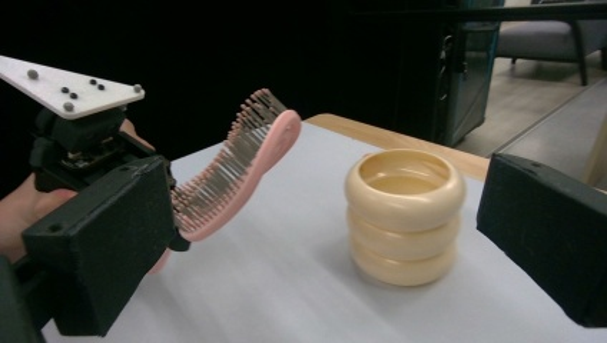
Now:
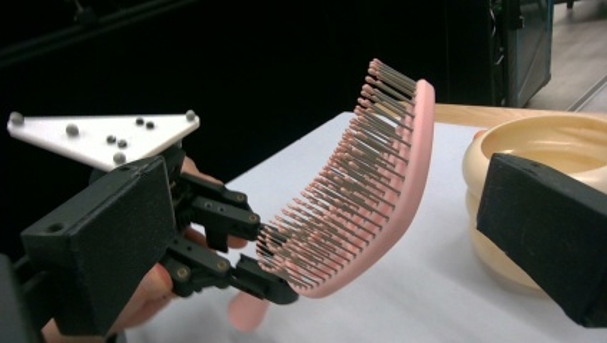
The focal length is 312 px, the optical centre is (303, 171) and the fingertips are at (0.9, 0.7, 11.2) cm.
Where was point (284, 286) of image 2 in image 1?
[177, 233]
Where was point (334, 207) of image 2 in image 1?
[212, 188]
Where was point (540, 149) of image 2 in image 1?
[407, 175]
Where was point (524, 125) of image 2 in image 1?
[400, 155]
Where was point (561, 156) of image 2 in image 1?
[419, 182]
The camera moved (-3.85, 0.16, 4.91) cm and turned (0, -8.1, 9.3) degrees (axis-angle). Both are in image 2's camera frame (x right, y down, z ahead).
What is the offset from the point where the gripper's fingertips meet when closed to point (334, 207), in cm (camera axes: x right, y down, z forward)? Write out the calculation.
Same point in image 1: (212, 188)
Lens distortion: small
With the camera's turn undone = (212, 188) rotated by (0, 8.1, -9.3) degrees = (262, 198)
Disparity in x = 262 - 334 = -72 px
Pixels from centre = 262 - 303 = -41 px
Depth = (focal length * move right - pixels from centre * move ahead) / disparity = (312 * (-3.85) - (-41) * 4.91) / (-72) = (-1201.2 - (-201.31)) / (-72) = -999.89 / (-72) = 13.9 cm
Right of the camera = (x - centre x) * depth / focal length = (334 - 303) * 13.9 / 312 = 1.4 cm
Down from the camera = (y - centre y) * depth / focal length = (207 - 171) * 13.9 / 312 = 1.6 cm
From the fingertips = (right, down, depth) - fingertips = (1.4, 1.6, 13.9) - (0.9, 0.7, 11.2) = (0.5, 0.9, 2.7) cm
Between the fingers? no
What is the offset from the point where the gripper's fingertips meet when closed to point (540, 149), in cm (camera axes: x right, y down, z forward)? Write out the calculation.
Same point in image 1: (407, 175)
Lens distortion: small
With the camera's turn undone = (407, 175) rotated by (0, 8.1, -9.3) degrees = (458, 154)
Disparity in x = 458 - 540 = -82 px
Pixels from centre = 458 - 303 = 155 px
Depth = (focal length * move right - pixels from centre * move ahead) / disparity = (312 * (-3.85) - 155 * 4.91) / (-82) = (-1201.2 - 761.05) / (-82) = -1962.25 / (-82) = 23.9 cm
Right of the camera ≈ 18.4 cm
Down from the camera ≈ -1.7 cm
From the fingertips = (right, down, depth) - fingertips = (18.4, -1.7, 23.9) - (0.9, 0.7, 11.2) = (17.5, -2.4, 12.7) cm
Between the fingers? no
